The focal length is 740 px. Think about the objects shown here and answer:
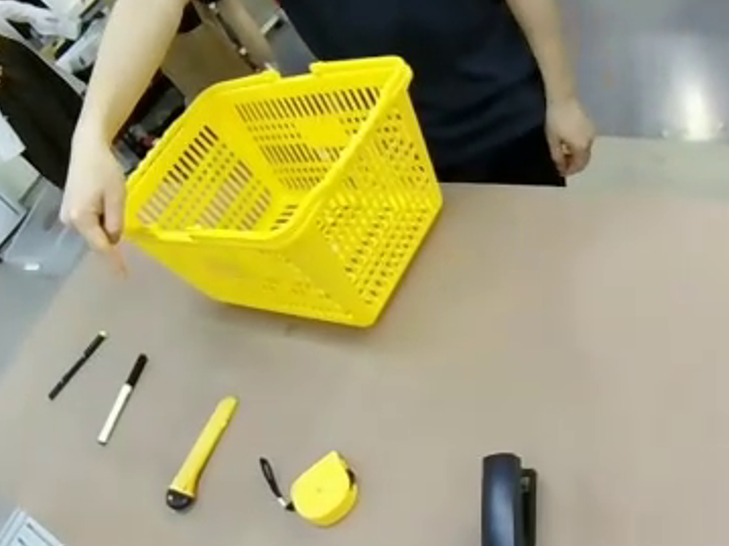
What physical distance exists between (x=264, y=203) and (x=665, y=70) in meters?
1.82

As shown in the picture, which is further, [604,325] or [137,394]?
[137,394]

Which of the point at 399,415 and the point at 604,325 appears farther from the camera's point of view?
the point at 399,415

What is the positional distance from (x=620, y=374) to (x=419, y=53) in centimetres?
52.6

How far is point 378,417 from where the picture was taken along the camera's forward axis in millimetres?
704

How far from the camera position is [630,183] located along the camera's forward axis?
2.04 meters

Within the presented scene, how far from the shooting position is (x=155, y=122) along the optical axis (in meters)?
3.38

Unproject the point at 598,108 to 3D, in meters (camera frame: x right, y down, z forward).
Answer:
(0.765, -0.550, 2.305)

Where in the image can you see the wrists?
[94, 159]

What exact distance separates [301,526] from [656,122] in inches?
75.24

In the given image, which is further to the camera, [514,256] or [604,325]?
[514,256]

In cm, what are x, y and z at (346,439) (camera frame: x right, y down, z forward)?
(-1.7, 16.2, 70.4)

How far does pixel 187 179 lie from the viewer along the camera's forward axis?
92.5cm

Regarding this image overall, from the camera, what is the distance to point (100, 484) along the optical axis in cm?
84.2

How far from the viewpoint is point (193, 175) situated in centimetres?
93.0

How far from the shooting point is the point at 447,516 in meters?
0.59

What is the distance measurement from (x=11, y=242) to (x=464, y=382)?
3911 millimetres

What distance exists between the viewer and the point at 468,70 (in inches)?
37.45
